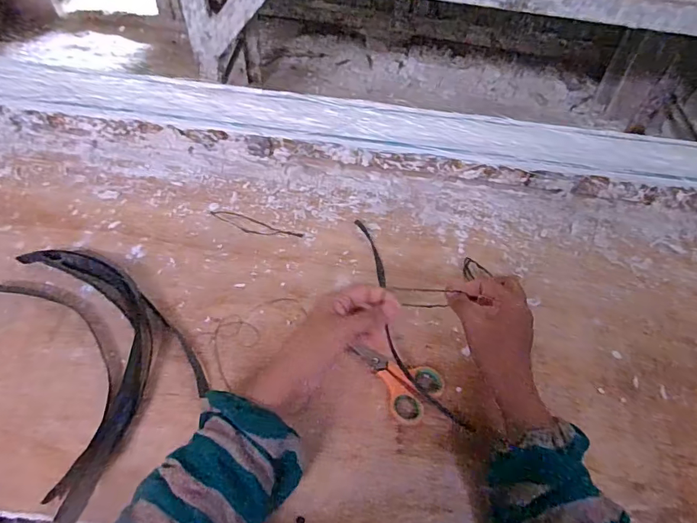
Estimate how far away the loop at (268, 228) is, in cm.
57.8
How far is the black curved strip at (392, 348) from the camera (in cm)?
51.7
